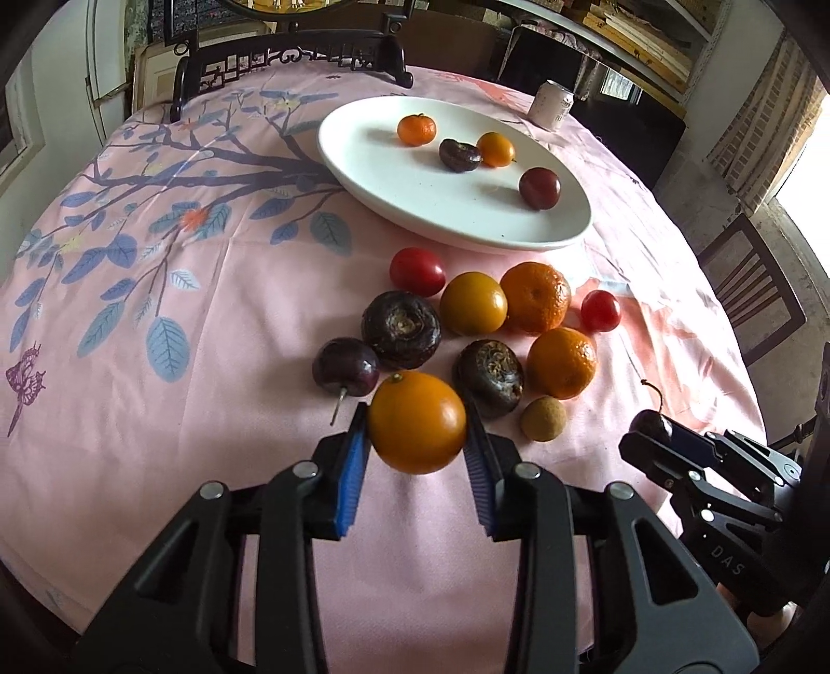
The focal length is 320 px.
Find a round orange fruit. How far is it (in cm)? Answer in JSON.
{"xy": [416, 420], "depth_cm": 10.0}
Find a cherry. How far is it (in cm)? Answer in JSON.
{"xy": [346, 366], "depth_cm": 13.6}
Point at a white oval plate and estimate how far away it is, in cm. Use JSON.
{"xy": [416, 197], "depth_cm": 23.3}
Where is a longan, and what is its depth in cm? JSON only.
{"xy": [542, 418], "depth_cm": 14.7}
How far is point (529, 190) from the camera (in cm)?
25.1
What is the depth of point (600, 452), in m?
0.162
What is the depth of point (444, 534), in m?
0.123
